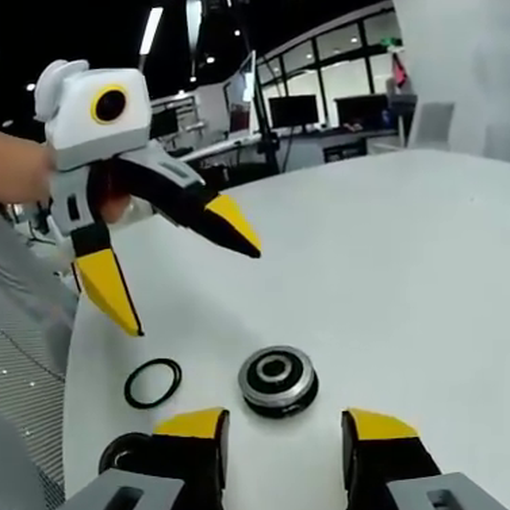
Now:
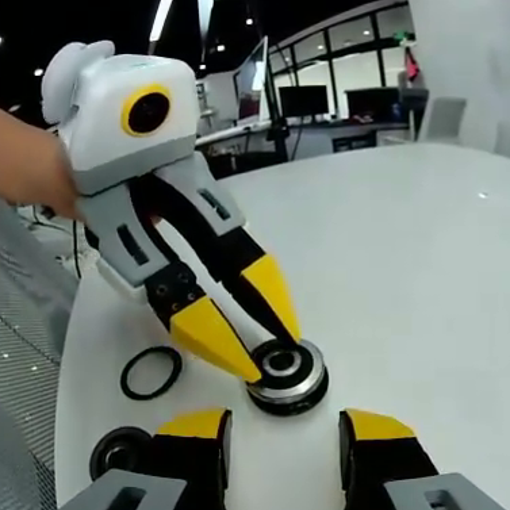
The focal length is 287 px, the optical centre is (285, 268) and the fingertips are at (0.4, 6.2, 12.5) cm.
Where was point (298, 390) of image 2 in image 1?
[289, 394]
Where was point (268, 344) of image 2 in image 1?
[261, 352]
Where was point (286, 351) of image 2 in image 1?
[277, 358]
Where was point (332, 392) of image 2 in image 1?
[321, 396]
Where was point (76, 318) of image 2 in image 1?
[78, 331]
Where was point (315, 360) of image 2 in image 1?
[305, 366]
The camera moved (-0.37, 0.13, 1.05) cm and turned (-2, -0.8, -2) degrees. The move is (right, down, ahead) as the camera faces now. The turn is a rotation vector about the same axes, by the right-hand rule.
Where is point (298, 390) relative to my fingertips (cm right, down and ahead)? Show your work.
Match in image 1: (289, 394)
Lens distortion: small
With the camera's turn undone = (289, 394) rotated by (2, 0.8, 2) degrees = (289, 382)
Disparity in x = 289 - 298 = -9 px, too small to triangulate
Depth by eye ≈ 12.4 cm
Right of the camera ≈ 0.6 cm
Down from the camera ≈ 5.6 cm
From the fingertips = (right, down, depth) - fingertips = (0.6, 5.6, 12.4) - (0.4, 6.2, 12.5) = (0.2, -0.6, -0.1) cm
Between the fingers? yes
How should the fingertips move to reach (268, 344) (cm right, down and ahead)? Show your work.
Match in image 1: (261, 352)
Lens distortion: small
With the camera's turn undone = (261, 352) rotated by (2, 0.8, 2) degrees = (263, 340)
Disparity in x = 263 - 268 = -5 px, too small to triangulate
Depth by eye ≈ 15.0 cm
Right of the camera = (x - centre x) × depth / focal length = (268 - 285) × 15.0 / 287 = -0.9 cm
Down from the camera = (y - centre y) × depth / focal length = (344 - 268) × 15.0 / 287 = 4.0 cm
From the fingertips = (right, down, depth) - fingertips = (-0.9, 4.0, 15.0) - (0.4, 6.2, 12.5) = (-1.3, -2.2, 2.5) cm
Between the fingers? no
